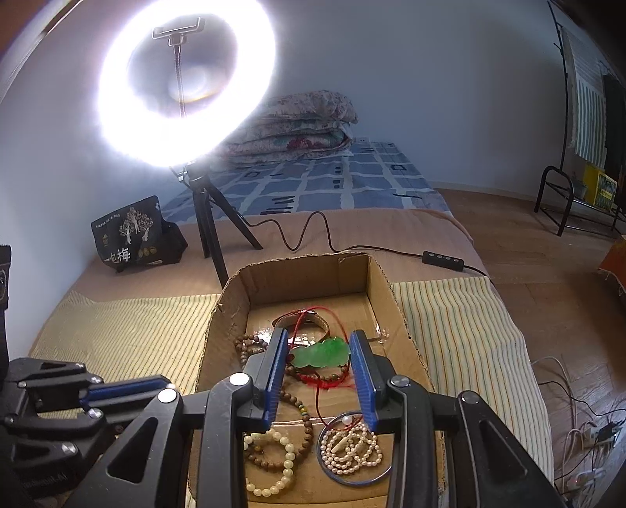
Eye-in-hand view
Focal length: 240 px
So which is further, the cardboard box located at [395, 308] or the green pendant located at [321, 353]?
The cardboard box is more distant.
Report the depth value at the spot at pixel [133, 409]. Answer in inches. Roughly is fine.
It's about 3 inches away.
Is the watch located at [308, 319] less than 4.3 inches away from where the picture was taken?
no
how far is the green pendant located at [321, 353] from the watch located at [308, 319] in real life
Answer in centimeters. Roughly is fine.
About 15 centimeters, straight-line.
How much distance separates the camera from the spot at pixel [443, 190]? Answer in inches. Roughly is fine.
Its depth is about 55 inches.
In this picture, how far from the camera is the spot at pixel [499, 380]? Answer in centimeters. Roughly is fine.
It's roughly 18 centimeters from the lens.
